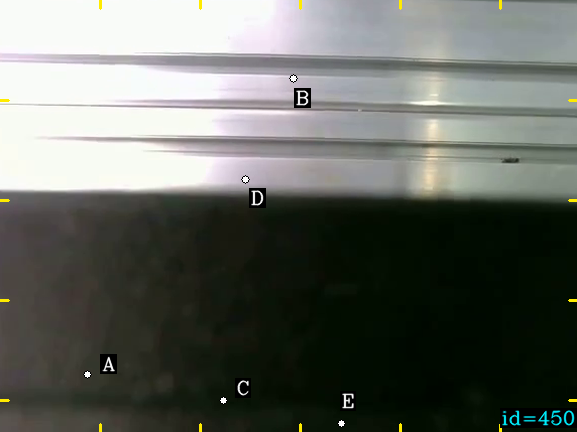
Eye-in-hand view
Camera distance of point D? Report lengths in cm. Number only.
19.0
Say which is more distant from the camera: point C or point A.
point A
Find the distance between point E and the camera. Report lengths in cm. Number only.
12.6
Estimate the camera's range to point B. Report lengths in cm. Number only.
19.4
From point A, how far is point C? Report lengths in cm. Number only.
6.9
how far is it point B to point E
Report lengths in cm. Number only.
15.0
